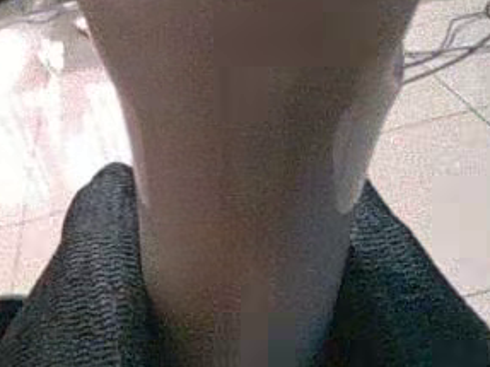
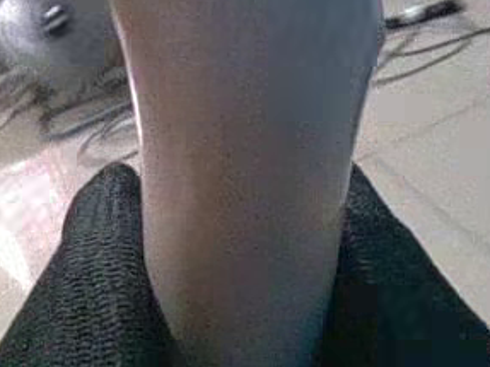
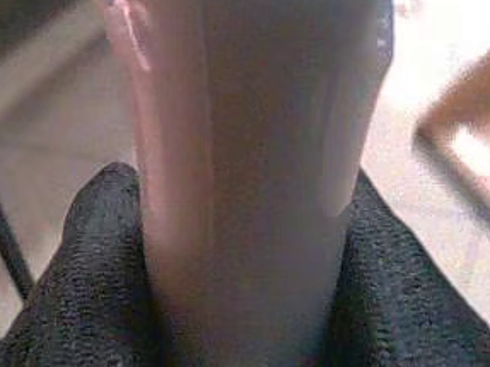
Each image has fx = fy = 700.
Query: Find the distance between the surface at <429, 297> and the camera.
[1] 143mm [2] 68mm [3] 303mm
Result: 2
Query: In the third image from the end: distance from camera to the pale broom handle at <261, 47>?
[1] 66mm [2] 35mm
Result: 1
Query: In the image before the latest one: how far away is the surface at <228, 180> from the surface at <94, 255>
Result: 18mm
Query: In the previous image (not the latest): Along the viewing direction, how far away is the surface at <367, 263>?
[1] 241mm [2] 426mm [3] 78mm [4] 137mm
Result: 3
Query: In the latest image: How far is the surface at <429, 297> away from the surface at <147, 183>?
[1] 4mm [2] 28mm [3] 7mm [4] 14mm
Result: 2
